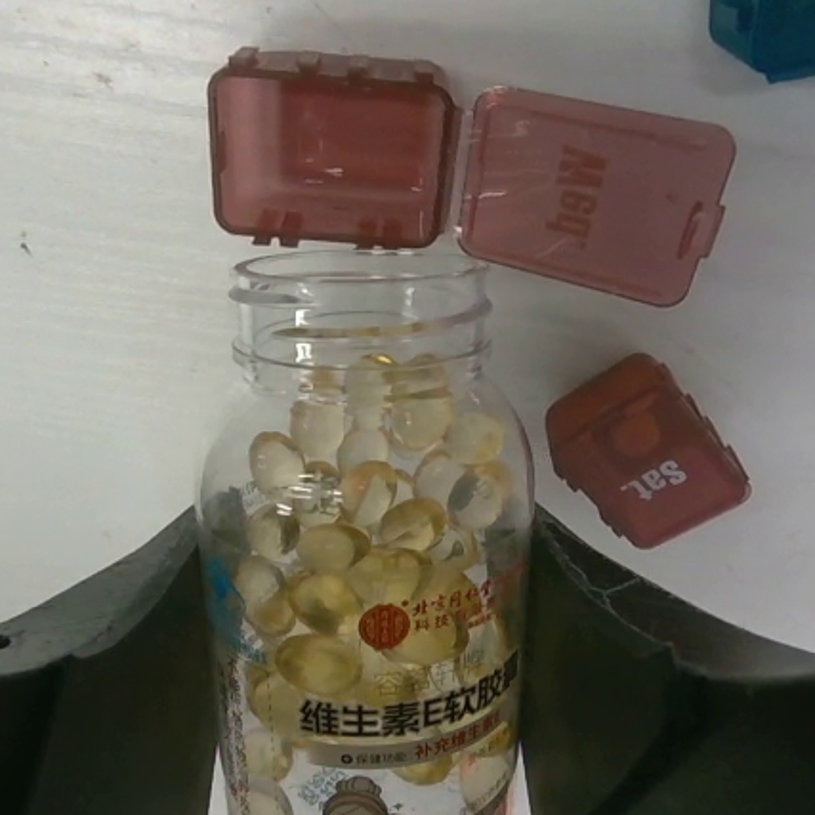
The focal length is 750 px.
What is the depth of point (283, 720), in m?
0.101
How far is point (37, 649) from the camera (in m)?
0.073
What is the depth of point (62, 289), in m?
0.158
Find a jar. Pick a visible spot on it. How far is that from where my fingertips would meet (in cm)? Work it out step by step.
Where the fingertips would meet: pixel (370, 502), depth ≈ 14.9 cm
Jar: pixel (365, 491), depth ≈ 9.7 cm
Ahead = object depth - fingertip depth = 9.7 - 14.9 = -5.2 cm
Right of the fingertips ≈ 0.0 cm
Down from the fingertips ≈ -0.7 cm
Straight-line distance = sqrt(ahead^2 + right^2 + down^2) = sqrt((-5.2)^2 + 0.0^2 + (-0.7)^2) = 5.2 cm
